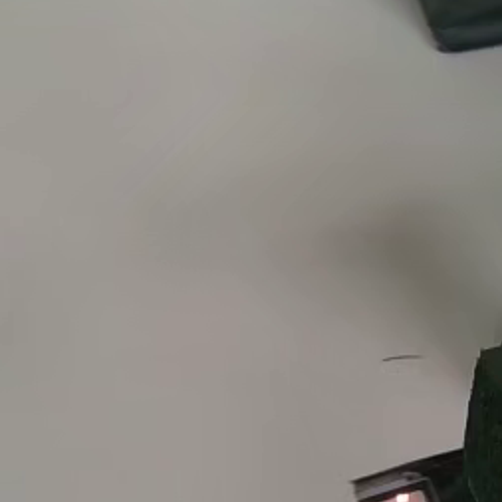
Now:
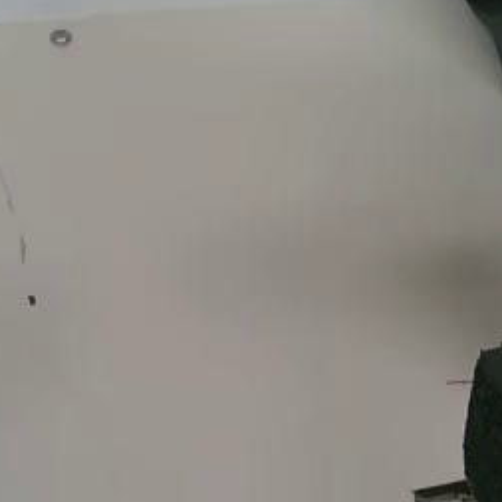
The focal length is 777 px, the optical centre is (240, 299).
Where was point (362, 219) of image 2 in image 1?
[281, 188]
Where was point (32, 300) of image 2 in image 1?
out of view
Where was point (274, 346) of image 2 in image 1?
[194, 336]
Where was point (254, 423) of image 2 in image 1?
[178, 423]
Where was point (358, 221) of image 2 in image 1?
[277, 191]
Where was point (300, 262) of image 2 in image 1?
[217, 242]
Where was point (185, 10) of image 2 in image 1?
out of view
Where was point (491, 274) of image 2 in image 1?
[422, 238]
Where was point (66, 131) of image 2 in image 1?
out of view
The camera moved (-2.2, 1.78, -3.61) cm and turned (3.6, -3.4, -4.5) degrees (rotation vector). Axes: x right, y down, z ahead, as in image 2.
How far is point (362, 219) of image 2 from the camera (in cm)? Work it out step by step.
Same point in image 1: (281, 188)
Lens distortion: small
Without the rotation = (281, 188) rotated by (-3.6, 3.4, 4.5) degrees = (334, 242)
Shift in x = 334 − 362 = -28 px
Pixels from centre = 334 − 240 = 94 px
Depth = (focal length × move right − pixels from centre × move ahead) ÷ shift = (777 × (-2.2) − 94 × (-3.61)) ÷ (-28) = (-1709.4 − (-339.34)) ÷ (-28) = -1370.06 ÷ (-28) = 48.9 cm
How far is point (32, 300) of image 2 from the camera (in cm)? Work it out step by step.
Same point in image 1: out of view, so can't triangulate
Depth by eye ≈ 44.8 cm
